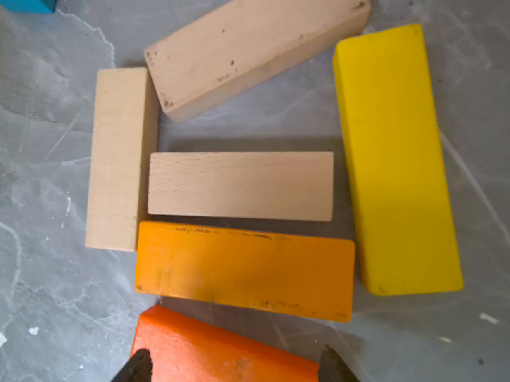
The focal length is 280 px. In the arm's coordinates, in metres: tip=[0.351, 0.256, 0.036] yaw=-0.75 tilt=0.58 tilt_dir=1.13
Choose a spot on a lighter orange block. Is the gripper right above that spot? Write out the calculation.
Lighter orange block: at (245, 271)
Where the gripper would land: (238, 348)
Gap right in the image ≈ 0.003 m
Gap up in the image ≈ 0.027 m
Image right, in the arm's axes = (cos(yaw), sin(yaw)) = (cos(-0.75), sin(-0.75)) = (0.732, -0.682)
Image up, in the arm's axes = (-sin(yaw), cos(yaw)) = (0.682, 0.732)
Move = gap right × image right + gap up × image up = 0.003 × (0.732, -0.682) + 0.027 × (0.682, 0.732) = (0.021, 0.018) m
Target = tip + move = (0.351, 0.256) + (0.021, 0.018) = (0.372, 0.274) m
Distance to move = √(0.021² + 0.018²) = 0.028 m
Lined up (within 0.02 m)? 0.028 ≥ 0.02, so no
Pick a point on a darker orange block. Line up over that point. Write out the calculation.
Darker orange block: at (232, 377)
Where the gripper would land: (238, 348)
Gap right in the image ≈ -0.002 m
Gap up in the image ≈ -0.010 m
Image right, in the arm's axes = (cos(yaw), sin(yaw)) = (cos(-0.75), sin(-0.75)) = (0.732, -0.682)
Image up, in the arm's axes = (-sin(yaw), cos(yaw)) = (0.682, 0.732)
Move = gap right × image right + gap up × image up = -0.002 × (0.732, -0.682) + (-0.010) × (0.682, 0.732) = (-0.008, -0.006) m
Target = tip + move = (0.351, 0.256) + (-0.008, -0.006) = (0.343, 0.250) m
Distance to move = √((-0.008)² + (-0.006)²) = 0.010 m
Lined up already (within 0.02 m)? 0.010 < 0.02, so yes
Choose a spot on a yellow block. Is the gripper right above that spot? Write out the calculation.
Yellow block: at (394, 158)
Where the gripper would land: (238, 348)
Gap right in the image ≈ 0.058 m
Gap up in the image ≈ 0.068 m
Image right, in the arm's axes = (cos(yaw), sin(yaw)) = (cos(-0.75), sin(-0.75)) = (0.732, -0.682)
Image up, in the arm's axes = (-sin(yaw), cos(yaw)) = (0.682, 0.732)
Move = gap right × image right + gap up × image up = 0.058 × (0.732, -0.682) + 0.068 × (0.682, 0.732) = (0.089, 0.010) m
Target = tip + move = (0.351, 0.256) + (0.089, 0.010) = (0.440, 0.266) m
Distance to move = √(0.089² + 0.010²) = 0.090 m
Lined up (within 0.02 m)? 0.090 ≥ 0.02, so no
